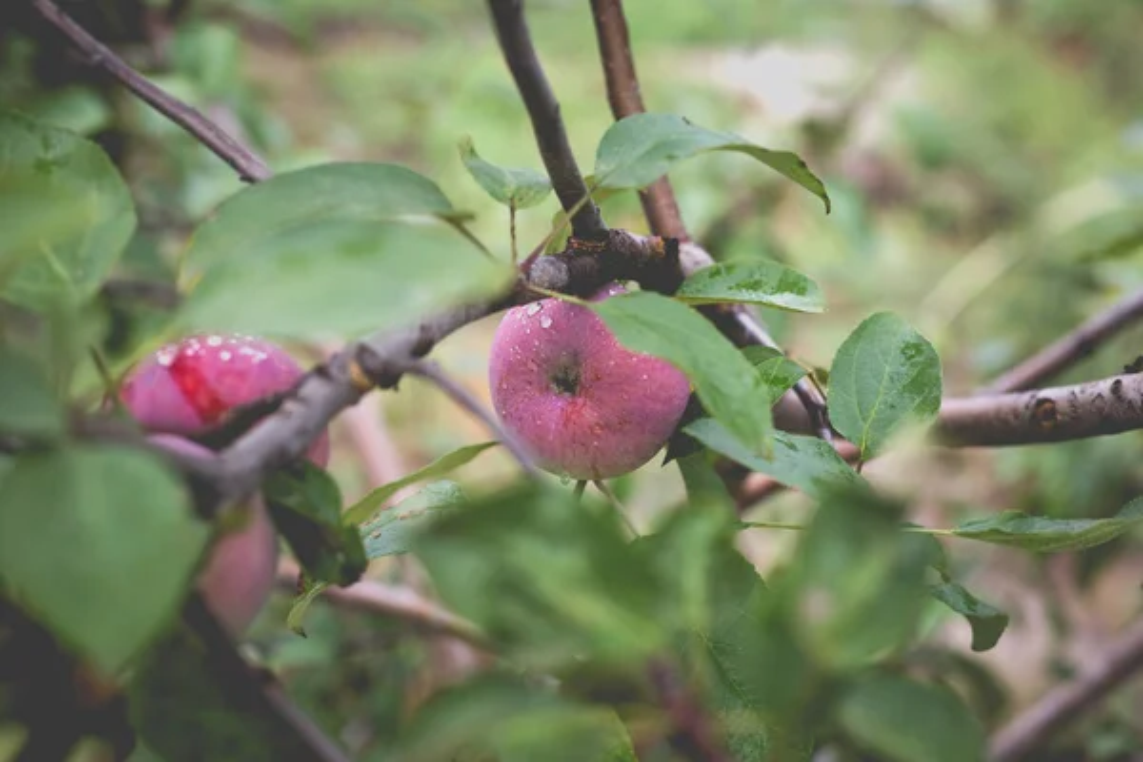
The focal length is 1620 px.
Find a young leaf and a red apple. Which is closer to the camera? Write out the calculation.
Young leaf: pixel (332, 256), depth ≈ 37.8 cm
Red apple: pixel (581, 391), depth ≈ 52.6 cm
Comparison: 37.8 < 52.6
Closer to the camera: young leaf
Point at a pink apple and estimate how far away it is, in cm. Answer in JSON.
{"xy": [210, 383], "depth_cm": 48.5}
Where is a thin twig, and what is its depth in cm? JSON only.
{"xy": [475, 410], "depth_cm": 53.4}
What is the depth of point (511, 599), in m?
0.366
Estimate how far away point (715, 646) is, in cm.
46.8
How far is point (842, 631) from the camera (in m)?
0.359
